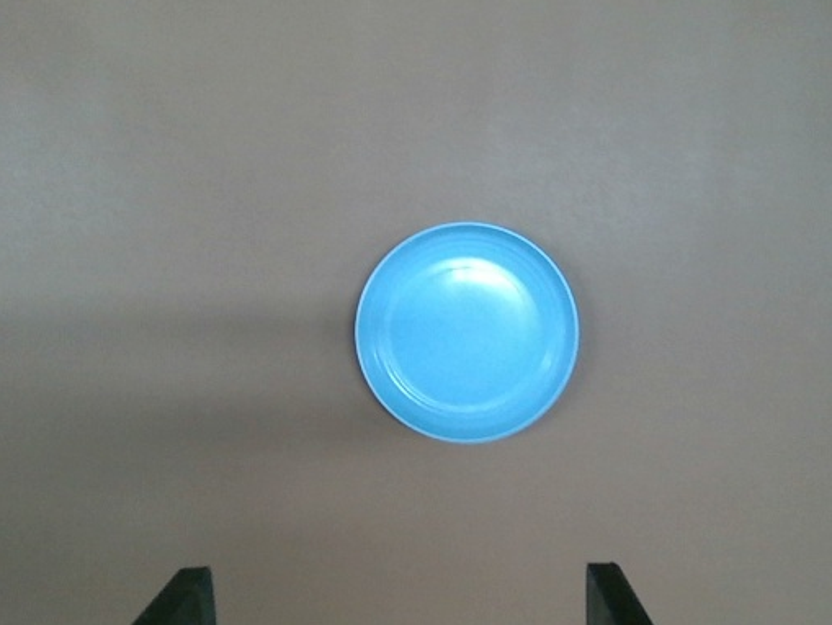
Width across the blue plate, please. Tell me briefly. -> The blue plate: about 7.8 inches.
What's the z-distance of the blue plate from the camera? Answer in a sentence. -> It's 22.8 inches away.
